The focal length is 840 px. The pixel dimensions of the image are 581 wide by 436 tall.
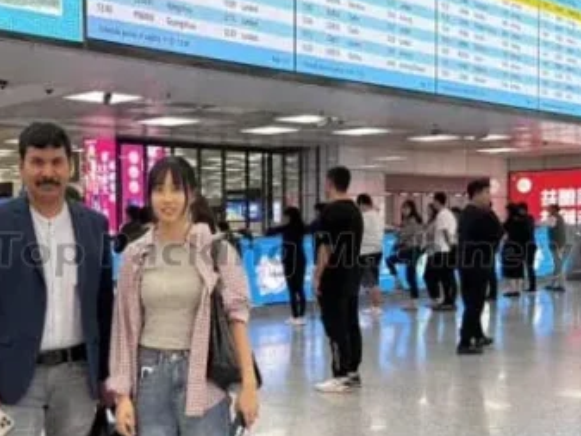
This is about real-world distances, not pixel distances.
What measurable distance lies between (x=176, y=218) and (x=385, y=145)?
17.3 m

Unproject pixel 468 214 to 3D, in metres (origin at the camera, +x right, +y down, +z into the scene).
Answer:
(1.72, -0.03, 8.45)

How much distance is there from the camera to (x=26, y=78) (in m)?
7.79

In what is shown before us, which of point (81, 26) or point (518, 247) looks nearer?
point (81, 26)

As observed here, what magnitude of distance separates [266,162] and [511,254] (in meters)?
7.89

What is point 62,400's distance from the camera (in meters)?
2.40

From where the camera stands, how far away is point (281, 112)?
477 inches

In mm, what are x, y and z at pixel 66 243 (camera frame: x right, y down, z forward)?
(-666, 76, 2431)

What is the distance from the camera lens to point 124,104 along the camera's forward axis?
1155 cm

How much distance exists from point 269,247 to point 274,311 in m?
0.91

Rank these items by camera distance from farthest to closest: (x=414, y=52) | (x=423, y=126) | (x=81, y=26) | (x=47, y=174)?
(x=423, y=126)
(x=414, y=52)
(x=81, y=26)
(x=47, y=174)

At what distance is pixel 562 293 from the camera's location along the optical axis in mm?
13914

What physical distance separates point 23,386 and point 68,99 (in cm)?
927

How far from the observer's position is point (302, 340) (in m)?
8.57

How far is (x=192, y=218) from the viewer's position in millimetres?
2580

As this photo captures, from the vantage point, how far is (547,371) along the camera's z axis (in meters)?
6.95

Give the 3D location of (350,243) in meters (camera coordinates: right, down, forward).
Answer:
(0.44, 0.20, 6.29)

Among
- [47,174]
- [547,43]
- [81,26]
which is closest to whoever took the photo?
[47,174]

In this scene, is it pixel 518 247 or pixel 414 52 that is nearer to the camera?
pixel 414 52

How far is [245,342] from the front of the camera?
2.51 meters

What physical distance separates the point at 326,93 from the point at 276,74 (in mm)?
1502

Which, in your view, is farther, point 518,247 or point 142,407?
point 518,247

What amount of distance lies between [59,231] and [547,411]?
4036 millimetres
